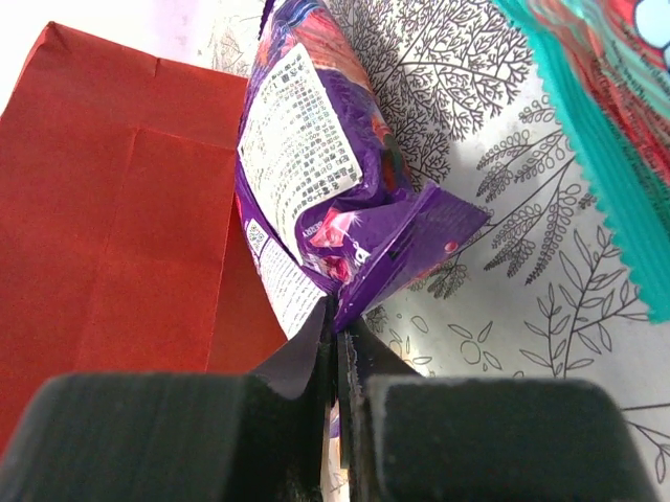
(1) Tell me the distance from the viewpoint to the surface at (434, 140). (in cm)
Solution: 13.0 cm
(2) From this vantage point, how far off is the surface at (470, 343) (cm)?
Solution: 12.9 cm
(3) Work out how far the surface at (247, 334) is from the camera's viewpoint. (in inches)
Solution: 8.4 in
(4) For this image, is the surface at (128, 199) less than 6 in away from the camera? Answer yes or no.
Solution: No
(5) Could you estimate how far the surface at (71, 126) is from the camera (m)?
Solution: 0.200 m
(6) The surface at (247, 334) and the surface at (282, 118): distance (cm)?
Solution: 12.2 cm
